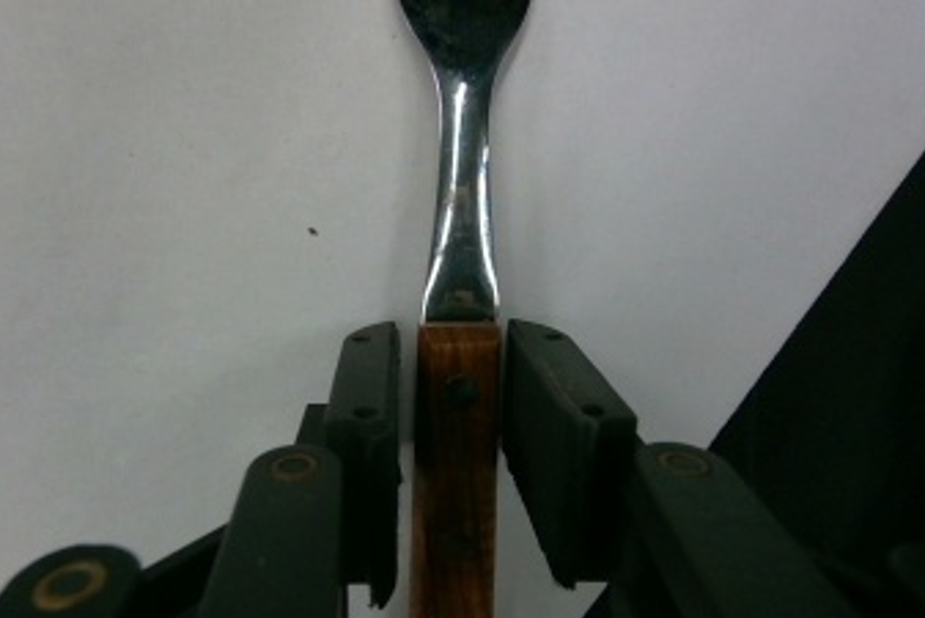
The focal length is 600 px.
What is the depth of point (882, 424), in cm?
11.4
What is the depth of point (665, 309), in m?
0.110
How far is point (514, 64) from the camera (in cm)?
10.3
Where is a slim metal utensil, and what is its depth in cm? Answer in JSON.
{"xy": [465, 28], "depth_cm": 9.9}
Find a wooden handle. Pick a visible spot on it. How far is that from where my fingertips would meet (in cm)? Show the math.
Where the fingertips would meet: pixel (453, 369), depth ≈ 11.4 cm
Wooden handle: pixel (457, 377), depth ≈ 9.0 cm
Ahead = object depth - fingertip depth = 9.0 - 11.4 = -2.4 cm
Right of the fingertips ≈ -0.1 cm
Down from the fingertips ≈ 0.0 cm
Straight-line distance = √(ahead² + right² + down²) = √((-2.4)² + (-0.1)² + 0.0²) = 2.4 cm
